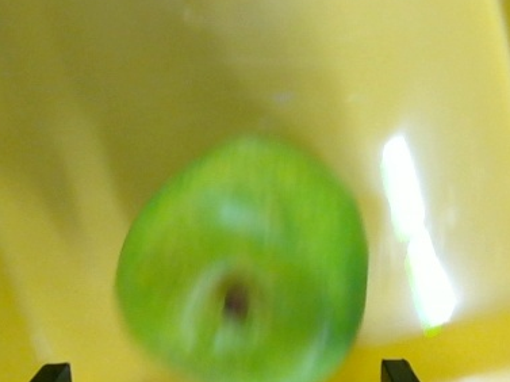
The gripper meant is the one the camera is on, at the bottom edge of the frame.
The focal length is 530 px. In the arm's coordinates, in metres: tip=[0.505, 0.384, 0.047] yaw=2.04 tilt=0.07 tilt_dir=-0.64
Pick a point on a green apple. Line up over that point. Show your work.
Green apple: at (241, 289)
Going straight down, the gripper lands at: (227, 370)
Gap right in the image ≈ 0.007 m
Gap up in the image ≈ 0.034 m
Image right, in the arm's axes = (cos(yaw), sin(yaw)) = (cos(2.04), sin(2.04)) = (-0.452, 0.892)
Image up, in the arm's axes = (-sin(yaw), cos(yaw)) = (-0.892, -0.452)
Move = gap right · image right + gap up · image up = 0.007 · (-0.452, 0.892) + 0.034 · (-0.892, -0.452) = (-0.033, -0.009) m
New position = tip + move = (0.505, 0.384) + (-0.033, -0.009) = (0.472, 0.375) m
Distance to move = √((-0.033)² + (-0.009)²) = 0.034 m
Lined up already (within 0.02 m)? 0.034 ≥ 0.02, so no
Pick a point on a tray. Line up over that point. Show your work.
Tray: at (56, 25)
Going straight down, the gripper lands at: (227, 370)
Gap right in the image ≈ -0.070 m
Gap up in the image ≈ 0.113 m
Image right, in the arm's axes = (cos(yaw), sin(yaw)) = (cos(2.04), sin(2.04)) = (-0.452, 0.892)
Image up, in the arm's axes = (-sin(yaw), cos(yaw)) = (-0.892, -0.452)
Move = gap right · image right + gap up · image up = -0.070 · (-0.452, 0.892) + 0.113 · (-0.892, -0.452) = (-0.069, -0.114) m
New position = tip + move = (0.505, 0.384) + (-0.069, -0.114) = (0.436, 0.270) m
Distance to move = √((-0.069)² + (-0.114)²) = 0.133 m
Lined up already (within 0.02 m)? 0.133 ≥ 0.02, so no
